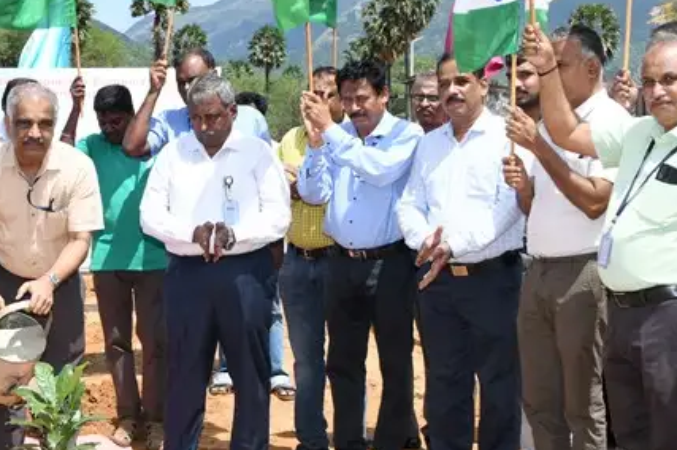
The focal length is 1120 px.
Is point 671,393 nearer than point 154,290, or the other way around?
point 671,393

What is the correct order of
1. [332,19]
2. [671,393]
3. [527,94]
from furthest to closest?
[332,19]
[527,94]
[671,393]

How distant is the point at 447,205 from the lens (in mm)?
5597

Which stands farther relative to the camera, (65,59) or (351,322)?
(65,59)

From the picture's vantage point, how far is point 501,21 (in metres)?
5.28

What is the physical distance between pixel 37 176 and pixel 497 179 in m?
2.22

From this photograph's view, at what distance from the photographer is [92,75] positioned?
1128cm

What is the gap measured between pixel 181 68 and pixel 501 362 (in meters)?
2.97

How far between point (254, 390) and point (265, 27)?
68.2 meters

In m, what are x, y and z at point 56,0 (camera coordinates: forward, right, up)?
(7.54, -1.94, 1.55)

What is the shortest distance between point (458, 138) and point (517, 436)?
1524mm

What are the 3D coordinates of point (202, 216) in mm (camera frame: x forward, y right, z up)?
(5603, -689, 44)

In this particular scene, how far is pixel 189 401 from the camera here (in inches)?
224

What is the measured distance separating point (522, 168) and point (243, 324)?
157 centimetres

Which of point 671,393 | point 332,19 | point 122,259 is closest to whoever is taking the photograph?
point 671,393

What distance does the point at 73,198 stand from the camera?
525cm

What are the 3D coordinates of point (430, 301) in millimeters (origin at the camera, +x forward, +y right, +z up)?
(5705, 449, -384)

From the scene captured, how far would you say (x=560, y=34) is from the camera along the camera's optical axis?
5490mm

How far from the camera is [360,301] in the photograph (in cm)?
603

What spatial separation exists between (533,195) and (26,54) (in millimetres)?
4062

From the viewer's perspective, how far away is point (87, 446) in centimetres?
477

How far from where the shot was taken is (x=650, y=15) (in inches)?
1307

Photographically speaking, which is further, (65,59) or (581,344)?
(65,59)
